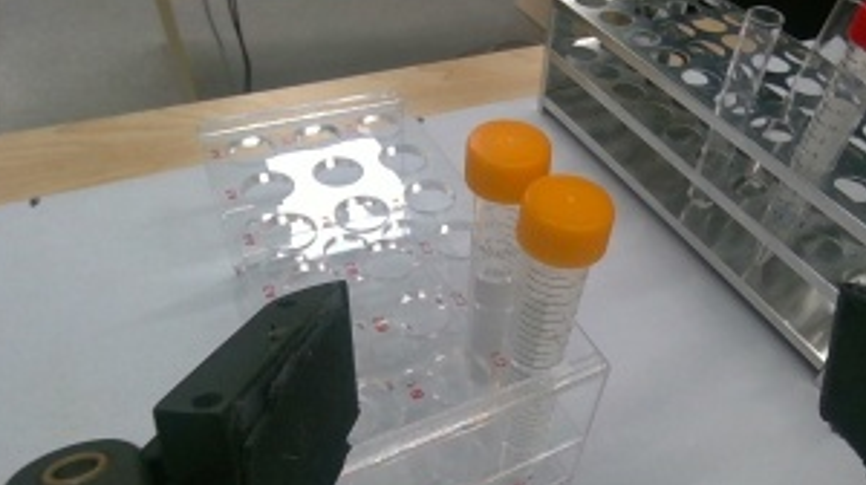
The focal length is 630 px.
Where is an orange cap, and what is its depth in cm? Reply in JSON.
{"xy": [564, 220], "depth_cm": 13.3}
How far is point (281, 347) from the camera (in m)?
0.075
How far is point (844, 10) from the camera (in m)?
0.274
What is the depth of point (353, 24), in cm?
204.7
